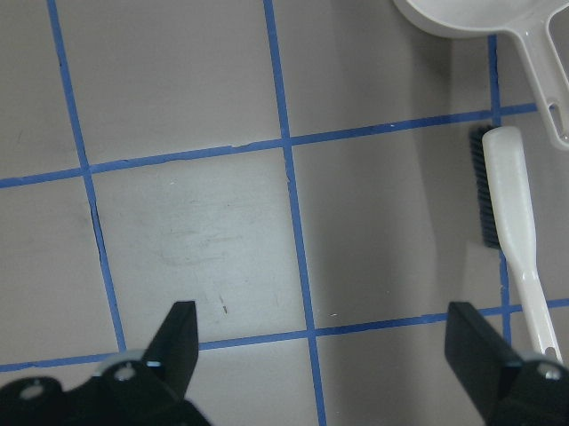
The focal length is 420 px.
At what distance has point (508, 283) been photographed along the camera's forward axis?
0.500 metres

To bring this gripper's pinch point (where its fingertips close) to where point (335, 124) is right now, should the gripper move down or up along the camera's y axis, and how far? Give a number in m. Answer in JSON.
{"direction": "up", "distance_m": 0.138}

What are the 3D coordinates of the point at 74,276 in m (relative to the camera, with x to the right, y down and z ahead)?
(-0.266, 0.079, 0.508)

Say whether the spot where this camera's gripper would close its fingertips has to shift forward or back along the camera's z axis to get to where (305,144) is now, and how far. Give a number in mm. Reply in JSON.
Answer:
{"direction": "forward", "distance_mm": 319}

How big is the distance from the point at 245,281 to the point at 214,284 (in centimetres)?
3.8

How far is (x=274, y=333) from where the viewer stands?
0.516m

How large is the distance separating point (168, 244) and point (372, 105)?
29.0cm

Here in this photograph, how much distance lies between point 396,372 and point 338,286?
135 mm

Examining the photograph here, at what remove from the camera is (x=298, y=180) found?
1.590 ft

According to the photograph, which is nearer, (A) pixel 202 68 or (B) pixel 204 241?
(A) pixel 202 68

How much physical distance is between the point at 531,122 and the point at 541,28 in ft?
0.380

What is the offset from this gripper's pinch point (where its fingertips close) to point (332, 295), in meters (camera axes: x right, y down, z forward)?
(0.038, 0.063, 0.347)

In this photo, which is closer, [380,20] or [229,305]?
[380,20]

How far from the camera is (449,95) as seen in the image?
1.530ft

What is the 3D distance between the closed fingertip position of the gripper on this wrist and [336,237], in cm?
33.8

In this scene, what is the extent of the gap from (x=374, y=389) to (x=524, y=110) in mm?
379

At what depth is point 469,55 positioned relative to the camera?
0.459 metres

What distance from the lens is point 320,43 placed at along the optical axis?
460 millimetres

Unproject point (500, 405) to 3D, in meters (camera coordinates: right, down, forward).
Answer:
(0.042, 0.039, 0.083)

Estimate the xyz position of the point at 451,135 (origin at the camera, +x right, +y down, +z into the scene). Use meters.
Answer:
(0.181, -0.087, 0.473)

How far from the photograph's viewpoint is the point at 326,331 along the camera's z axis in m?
0.514

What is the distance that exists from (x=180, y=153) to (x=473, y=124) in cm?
33.6

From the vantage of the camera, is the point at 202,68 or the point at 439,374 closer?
the point at 202,68

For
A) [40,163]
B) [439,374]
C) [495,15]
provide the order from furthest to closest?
[439,374] → [40,163] → [495,15]

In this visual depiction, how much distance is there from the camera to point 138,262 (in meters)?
0.503

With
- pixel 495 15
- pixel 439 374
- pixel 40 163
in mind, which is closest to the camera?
pixel 495 15

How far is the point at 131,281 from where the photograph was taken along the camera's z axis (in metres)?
0.507
